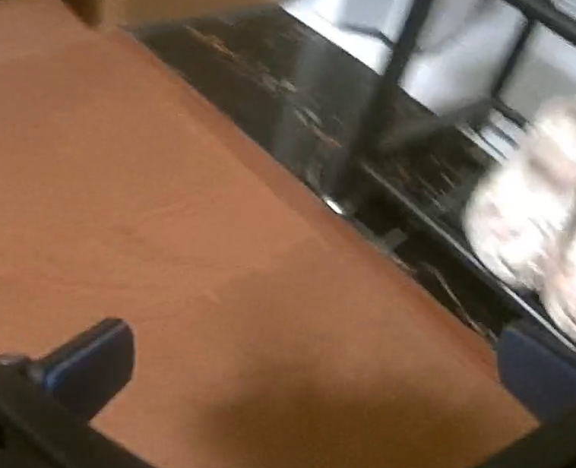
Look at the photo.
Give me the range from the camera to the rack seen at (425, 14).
412 millimetres
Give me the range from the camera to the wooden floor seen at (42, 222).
442 millimetres
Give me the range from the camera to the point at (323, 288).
473 millimetres
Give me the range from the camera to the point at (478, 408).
423 millimetres
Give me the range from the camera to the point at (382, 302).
480 millimetres
